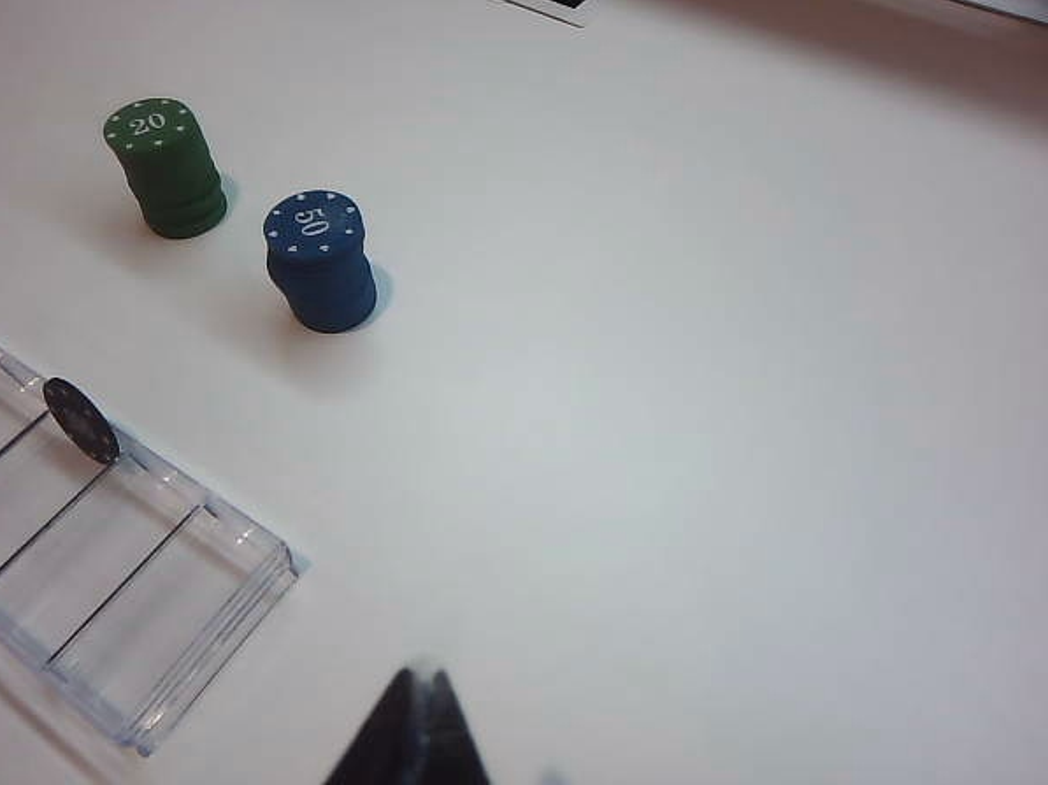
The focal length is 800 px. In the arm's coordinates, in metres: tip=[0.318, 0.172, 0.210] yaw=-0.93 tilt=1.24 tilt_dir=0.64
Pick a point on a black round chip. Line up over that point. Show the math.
Black round chip: at (81, 418)
Where the gripper would land: below the picture
Gap right in the picture ≈ -0.149 m
Gap up in the picture ≈ 0.138 m
Picture right, in the arm's axes = (cos(yaw), sin(yaw)) = (cos(-0.93), sin(-0.93)) = (0.598, -0.802)
Picture up, in the arm's axes = (-sin(yaw), cos(yaw)) = (0.802, 0.598)
Move = gap right × picture right + gap up × picture up = -0.149 × (0.598, -0.802) + 0.138 × (0.802, 0.598) = (0.022, 0.202) m
New position = tip + move = (0.318, 0.172) + (0.022, 0.202) = (0.340, 0.374) m
Length of the move = √(0.022² + 0.202²) = 0.203 m
Already lined up (within 0.02 m)? 0.203 ≥ 0.02, so no
